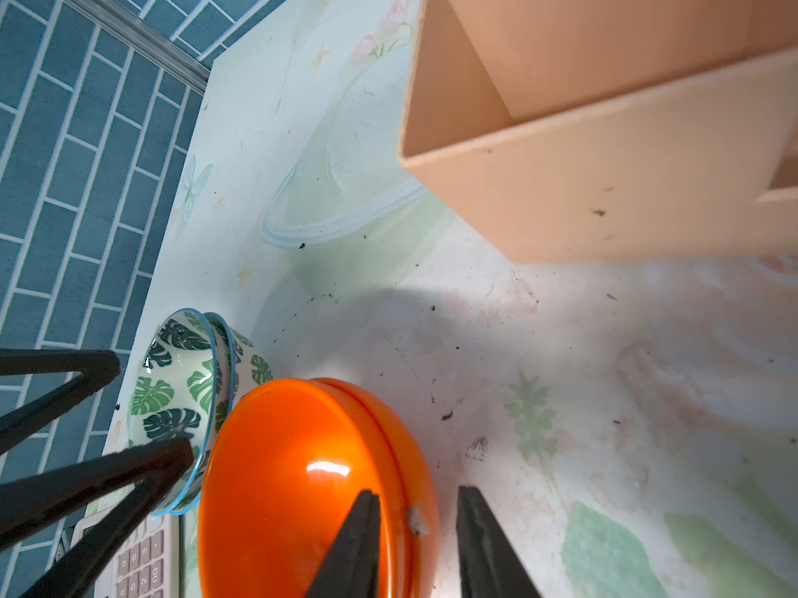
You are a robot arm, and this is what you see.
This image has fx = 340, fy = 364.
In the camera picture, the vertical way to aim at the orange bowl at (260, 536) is down.
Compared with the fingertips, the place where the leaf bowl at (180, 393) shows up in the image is higher.
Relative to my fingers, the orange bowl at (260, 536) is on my left.
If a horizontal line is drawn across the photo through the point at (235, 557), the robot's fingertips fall above it.
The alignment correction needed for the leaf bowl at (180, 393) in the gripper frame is 19 centimeters to the left and 9 centimeters down.
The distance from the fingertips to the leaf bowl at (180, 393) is 26 centimeters.
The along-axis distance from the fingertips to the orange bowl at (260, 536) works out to 4 centimeters.
